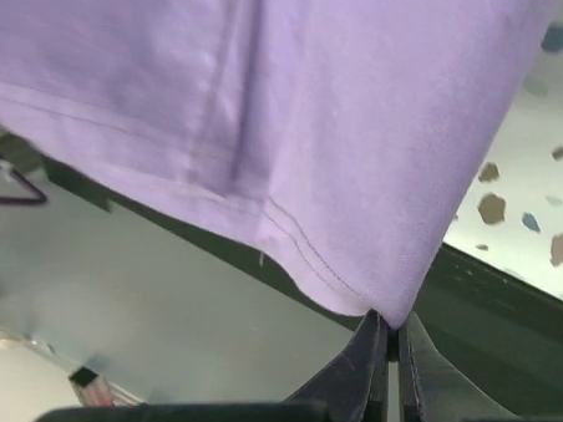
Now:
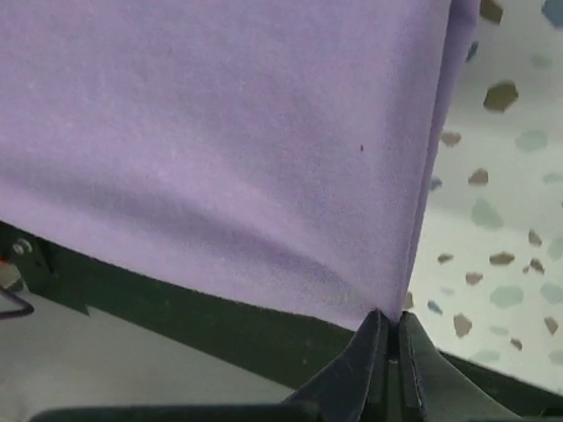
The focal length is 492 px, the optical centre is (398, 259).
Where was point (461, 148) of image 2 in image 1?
out of view
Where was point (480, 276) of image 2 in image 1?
out of view
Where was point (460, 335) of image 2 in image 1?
[555, 263]
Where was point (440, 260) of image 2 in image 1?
[554, 156]
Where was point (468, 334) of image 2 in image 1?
out of view
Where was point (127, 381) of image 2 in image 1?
[143, 297]
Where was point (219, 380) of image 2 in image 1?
[246, 302]
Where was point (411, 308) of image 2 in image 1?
[499, 222]
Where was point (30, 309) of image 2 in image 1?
[44, 199]
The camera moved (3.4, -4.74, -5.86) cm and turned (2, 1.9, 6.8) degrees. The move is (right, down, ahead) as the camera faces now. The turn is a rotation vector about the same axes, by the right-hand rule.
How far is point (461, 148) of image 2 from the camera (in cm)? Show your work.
Same point in image 1: out of view, so can't triangulate
Depth ≈ 23.5 cm
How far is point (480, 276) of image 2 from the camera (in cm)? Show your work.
Same point in image 1: out of view, so can't triangulate
Depth ≈ 28.2 cm
